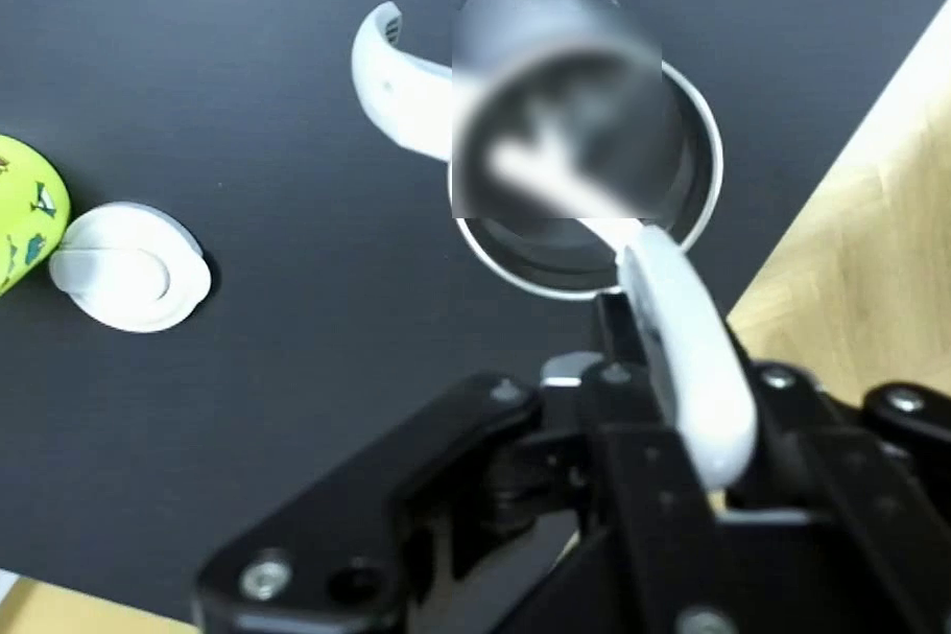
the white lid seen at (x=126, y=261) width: 9 centimetres.
